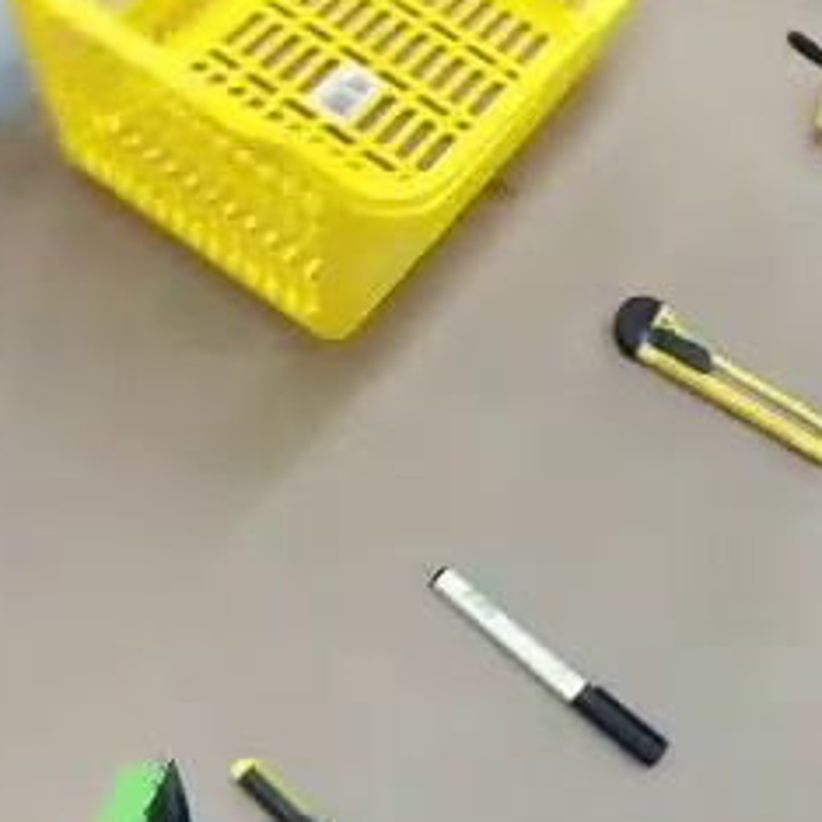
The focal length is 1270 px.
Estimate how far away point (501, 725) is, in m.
0.571
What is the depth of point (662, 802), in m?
0.568
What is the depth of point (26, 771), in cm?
51.9
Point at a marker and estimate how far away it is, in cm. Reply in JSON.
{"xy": [470, 603], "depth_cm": 58.9}
